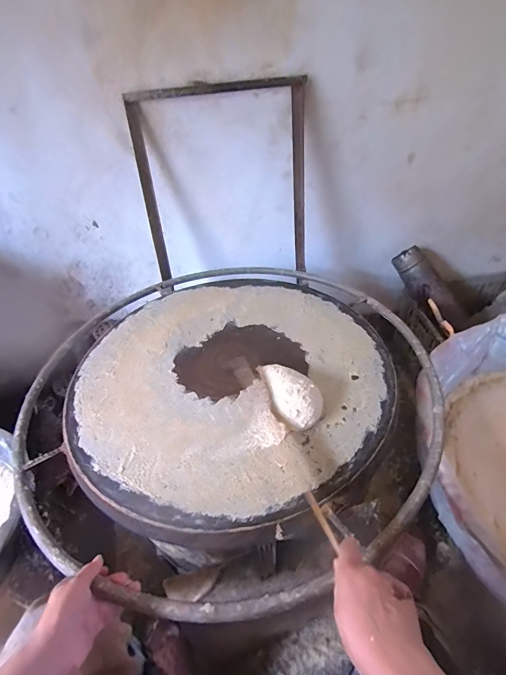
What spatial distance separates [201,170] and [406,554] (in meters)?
1.157

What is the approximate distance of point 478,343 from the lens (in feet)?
2.930

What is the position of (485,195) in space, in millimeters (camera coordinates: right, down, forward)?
(762, -465, 1157)

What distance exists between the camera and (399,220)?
3.871 feet

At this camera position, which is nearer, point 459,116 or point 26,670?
point 26,670

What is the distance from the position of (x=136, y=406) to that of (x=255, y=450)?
9.73 inches

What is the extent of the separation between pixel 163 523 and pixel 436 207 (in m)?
1.198

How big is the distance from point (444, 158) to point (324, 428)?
93.7cm

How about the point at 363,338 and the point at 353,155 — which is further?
the point at 353,155

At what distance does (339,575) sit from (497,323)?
0.806 metres

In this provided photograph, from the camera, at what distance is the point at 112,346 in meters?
0.791

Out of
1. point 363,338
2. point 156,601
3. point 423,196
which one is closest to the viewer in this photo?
point 156,601

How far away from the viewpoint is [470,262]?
51.29 inches

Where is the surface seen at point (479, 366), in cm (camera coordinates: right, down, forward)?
(60.5, 7.7, 94.7)

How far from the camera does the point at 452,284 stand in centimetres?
131.5

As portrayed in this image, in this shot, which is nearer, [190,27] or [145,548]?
[190,27]

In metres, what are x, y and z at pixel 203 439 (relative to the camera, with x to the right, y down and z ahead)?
(-0.084, 0.172, 0.595)

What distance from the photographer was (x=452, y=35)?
0.850 meters

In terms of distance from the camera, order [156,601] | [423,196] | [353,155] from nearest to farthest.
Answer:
[156,601] < [353,155] < [423,196]

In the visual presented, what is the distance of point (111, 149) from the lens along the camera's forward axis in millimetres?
972

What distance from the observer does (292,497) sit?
20.33 inches

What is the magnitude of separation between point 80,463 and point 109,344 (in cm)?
28.8

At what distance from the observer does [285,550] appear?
57.5 centimetres
